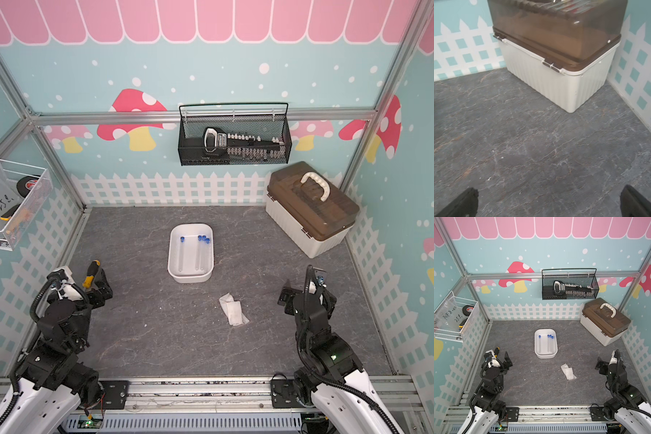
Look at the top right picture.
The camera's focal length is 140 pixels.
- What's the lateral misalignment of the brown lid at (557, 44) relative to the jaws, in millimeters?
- right by 20 mm
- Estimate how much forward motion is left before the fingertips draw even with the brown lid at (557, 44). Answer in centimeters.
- 25.8 cm
